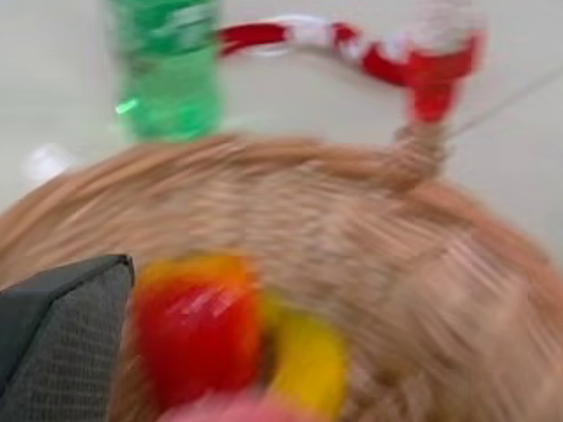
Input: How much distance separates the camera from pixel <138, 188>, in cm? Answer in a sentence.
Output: The distance from the camera to pixel <138, 188> is 27.9 cm.
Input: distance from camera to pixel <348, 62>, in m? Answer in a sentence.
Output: Looking through the camera, pixel <348, 62> is about 0.523 m away.
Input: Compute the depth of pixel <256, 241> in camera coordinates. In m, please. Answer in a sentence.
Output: The camera sees pixel <256, 241> at a depth of 0.286 m.
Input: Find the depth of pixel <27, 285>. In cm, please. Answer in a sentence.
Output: Measured from the camera, pixel <27, 285> is 8.5 cm away.
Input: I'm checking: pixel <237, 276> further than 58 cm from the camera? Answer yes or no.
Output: no
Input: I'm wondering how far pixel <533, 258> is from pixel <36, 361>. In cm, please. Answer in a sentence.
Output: The estimated distance from pixel <533, 258> to pixel <36, 361> is 18.5 cm.
